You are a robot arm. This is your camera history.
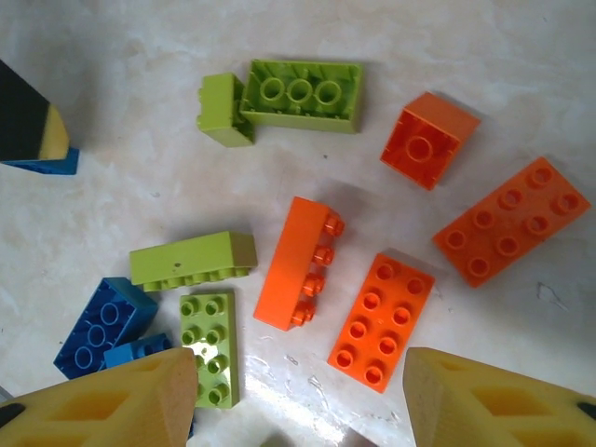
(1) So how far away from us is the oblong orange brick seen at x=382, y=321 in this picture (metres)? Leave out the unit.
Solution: 0.183
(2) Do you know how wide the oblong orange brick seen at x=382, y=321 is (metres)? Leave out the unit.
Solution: 0.031
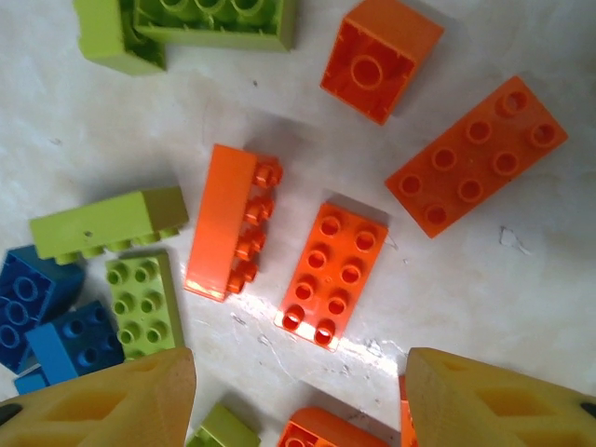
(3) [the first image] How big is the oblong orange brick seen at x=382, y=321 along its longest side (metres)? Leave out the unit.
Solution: 0.062
